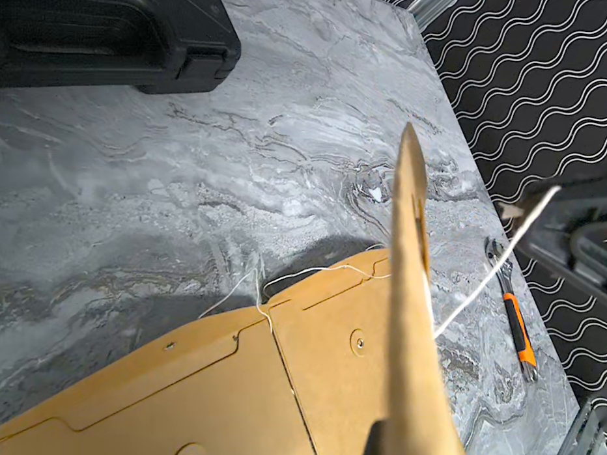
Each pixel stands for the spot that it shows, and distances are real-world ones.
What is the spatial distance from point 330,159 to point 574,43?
1.504 feet

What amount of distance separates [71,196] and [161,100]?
10.7 cm

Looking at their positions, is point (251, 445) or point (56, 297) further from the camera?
point (251, 445)

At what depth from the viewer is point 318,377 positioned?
0.39 m

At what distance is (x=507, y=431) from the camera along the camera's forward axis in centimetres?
51.5

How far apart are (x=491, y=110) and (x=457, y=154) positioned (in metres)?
0.13

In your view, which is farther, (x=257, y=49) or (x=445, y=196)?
(x=445, y=196)

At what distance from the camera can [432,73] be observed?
2.393 ft

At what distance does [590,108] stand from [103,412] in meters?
0.69

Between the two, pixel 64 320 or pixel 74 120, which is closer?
pixel 64 320

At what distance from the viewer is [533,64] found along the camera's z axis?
2.174 feet

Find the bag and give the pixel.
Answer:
(417,375)

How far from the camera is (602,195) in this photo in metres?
0.10

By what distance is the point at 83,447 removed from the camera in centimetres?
28.8

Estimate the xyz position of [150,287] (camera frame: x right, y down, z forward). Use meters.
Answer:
(-0.101, 0.038, 0.342)

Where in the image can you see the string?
(487, 279)

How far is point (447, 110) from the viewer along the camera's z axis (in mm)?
717

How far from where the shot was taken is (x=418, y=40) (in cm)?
74.0

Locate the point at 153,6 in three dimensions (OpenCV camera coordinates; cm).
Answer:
(-10.3, -15.0, 34.3)
